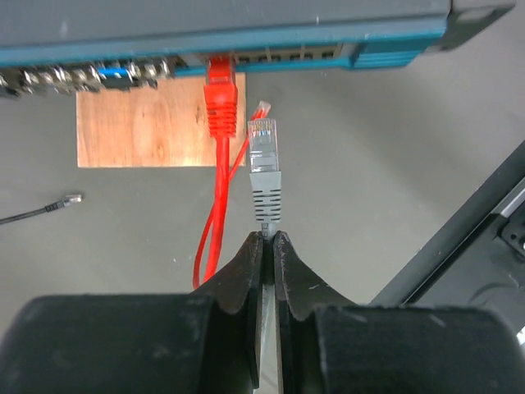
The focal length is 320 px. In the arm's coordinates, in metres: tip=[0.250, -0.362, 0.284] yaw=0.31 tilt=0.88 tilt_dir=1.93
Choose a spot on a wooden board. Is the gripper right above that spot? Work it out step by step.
Wooden board: at (146, 126)
Where the gripper would land: (284, 214)
Offset right in the image: about -0.175 m
Offset up in the image: about 0.115 m
Image right, in the arm's axes = (cos(yaw), sin(yaw)) = (cos(0.31), sin(0.31)) = (0.952, 0.305)
Image up, in the arm's axes = (-sin(yaw), cos(yaw)) = (-0.305, 0.952)
Move = offset right * image right + offset up * image up = -0.175 * (0.952, 0.305) + 0.115 * (-0.305, 0.952) = (-0.202, 0.056) m
New position = tip + move = (0.250, -0.362) + (-0.202, 0.056) = (0.048, -0.306) m
Length of the move = sqrt((-0.202)^2 + 0.056^2) = 0.210 m
Lined up (within 0.02 m)? 0.210 >= 0.02, so no
